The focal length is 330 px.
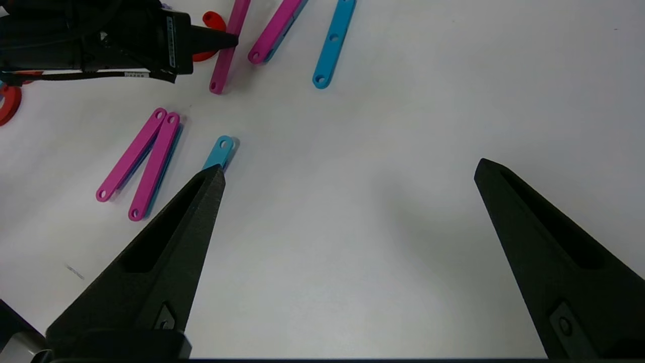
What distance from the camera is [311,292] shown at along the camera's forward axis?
0.292 metres

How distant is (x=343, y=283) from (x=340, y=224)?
0.052 m

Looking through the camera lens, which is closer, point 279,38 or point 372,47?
point 372,47

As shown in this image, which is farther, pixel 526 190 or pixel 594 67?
pixel 594 67

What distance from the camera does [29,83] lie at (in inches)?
19.36

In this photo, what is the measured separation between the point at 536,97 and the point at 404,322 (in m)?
0.225

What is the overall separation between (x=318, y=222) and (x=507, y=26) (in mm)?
258

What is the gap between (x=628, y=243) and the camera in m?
0.240

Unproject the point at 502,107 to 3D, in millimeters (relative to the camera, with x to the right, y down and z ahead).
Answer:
(158, -70, 291)

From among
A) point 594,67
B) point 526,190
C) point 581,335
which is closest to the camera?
point 581,335

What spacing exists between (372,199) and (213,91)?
0.727ft

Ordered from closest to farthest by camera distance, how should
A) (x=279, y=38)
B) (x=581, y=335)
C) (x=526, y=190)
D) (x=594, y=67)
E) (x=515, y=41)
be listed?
(x=581, y=335) → (x=526, y=190) → (x=594, y=67) → (x=515, y=41) → (x=279, y=38)

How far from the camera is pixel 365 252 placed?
0.289 metres

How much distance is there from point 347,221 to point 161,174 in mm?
223

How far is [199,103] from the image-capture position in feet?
1.266

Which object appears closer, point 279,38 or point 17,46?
point 17,46

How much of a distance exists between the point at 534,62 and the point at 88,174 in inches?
19.93

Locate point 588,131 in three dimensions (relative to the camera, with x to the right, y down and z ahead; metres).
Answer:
(0.217, -0.045, 0.268)

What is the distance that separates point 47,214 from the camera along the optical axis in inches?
16.09

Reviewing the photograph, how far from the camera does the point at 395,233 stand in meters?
0.287

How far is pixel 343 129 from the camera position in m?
0.326

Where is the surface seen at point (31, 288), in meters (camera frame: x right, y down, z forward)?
(-0.348, 0.121, 0.386)

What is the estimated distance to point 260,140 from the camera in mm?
349
